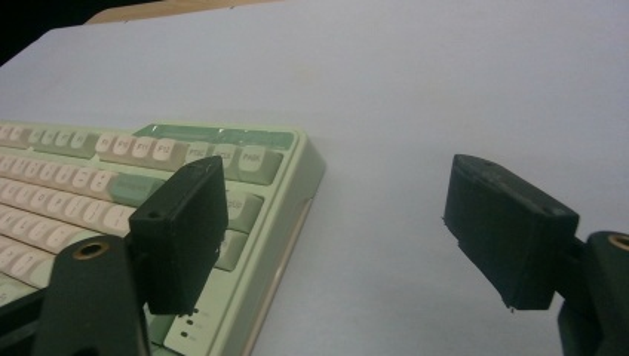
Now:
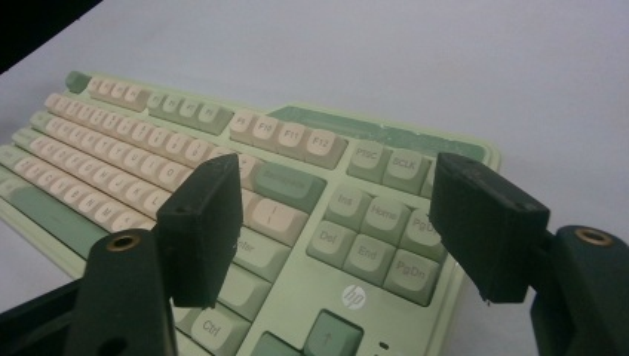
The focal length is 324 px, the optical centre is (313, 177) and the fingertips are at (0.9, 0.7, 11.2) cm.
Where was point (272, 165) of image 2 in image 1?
[125, 176]
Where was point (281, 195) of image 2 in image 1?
[129, 199]
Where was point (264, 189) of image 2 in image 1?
[117, 197]
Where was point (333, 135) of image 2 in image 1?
[173, 142]
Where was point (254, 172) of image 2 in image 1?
[109, 184]
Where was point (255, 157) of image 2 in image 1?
[112, 172]
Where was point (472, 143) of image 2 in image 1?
[285, 131]
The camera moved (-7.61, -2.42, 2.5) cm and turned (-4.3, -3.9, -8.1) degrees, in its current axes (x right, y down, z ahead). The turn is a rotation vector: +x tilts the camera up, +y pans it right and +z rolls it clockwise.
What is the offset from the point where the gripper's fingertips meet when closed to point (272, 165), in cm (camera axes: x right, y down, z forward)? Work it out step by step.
In image 1: (125, 176)
Lens distortion: small
Corrected for the turn = (125, 176) rotated by (4.3, 3.9, 8.1) degrees = (156, 128)
Shift in x = 156 - 272 = -116 px
Pixels from centre = 156 - 313 = -157 px
Depth = (focal length × move right - pixels from centre × move ahead) / shift = (324 × (-7.61) - (-157) × 2.5) / (-116) = (-2465.64 - (-392.5)) / (-116) = -2073.14 / (-116) = 17.9 cm
Right of the camera = (x - centre x) × depth / focal length = (272 - 313) × 17.9 / 324 = -2.3 cm
Down from the camera = (y - centre y) × depth / focal length = (165 - 177) × 17.9 / 324 = -0.7 cm
From the fingertips = (right, down, depth) - fingertips = (-2.3, -0.7, 17.9) - (0.9, 0.7, 11.2) = (-3.2, -1.4, 6.7) cm
Between the fingers? no
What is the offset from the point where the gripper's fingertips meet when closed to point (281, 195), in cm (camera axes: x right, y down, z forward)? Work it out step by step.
In image 1: (129, 199)
Lens distortion: small
Corrected for the turn = (129, 199) rotated by (4.3, 3.9, 8.1) degrees = (157, 151)
Shift in x = 157 - 281 = -124 px
Pixels from centre = 157 - 313 = -156 px
Depth = (focal length × move right - pixels from centre × move ahead) / shift = (324 × (-7.61) - (-156) × 2.5) / (-124) = (-2465.64 - (-390)) / (-124) = -2075.64 / (-124) = 16.7 cm
Right of the camera = (x - centre x) × depth / focal length = (281 - 313) × 16.7 / 324 = -1.6 cm
Down from the camera = (y - centre y) × depth / focal length = (195 - 177) × 16.7 / 324 = 0.9 cm
From the fingertips = (right, down, depth) - fingertips = (-1.6, 0.9, 16.7) - (0.9, 0.7, 11.2) = (-2.5, 0.2, 5.5) cm
Between the fingers? no
